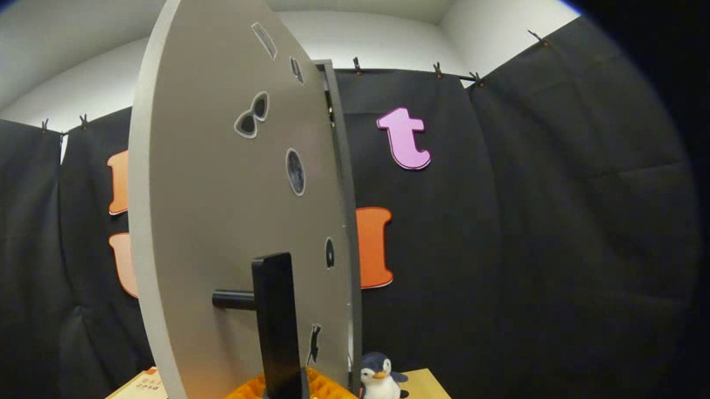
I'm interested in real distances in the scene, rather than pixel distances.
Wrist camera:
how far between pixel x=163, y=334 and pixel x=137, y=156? roughly 8.2 centimetres
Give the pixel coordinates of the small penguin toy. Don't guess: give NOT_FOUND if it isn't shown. x=379, y=385
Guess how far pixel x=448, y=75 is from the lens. Close to 111.1 centimetres.
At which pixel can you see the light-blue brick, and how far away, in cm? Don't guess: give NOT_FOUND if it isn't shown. NOT_FOUND
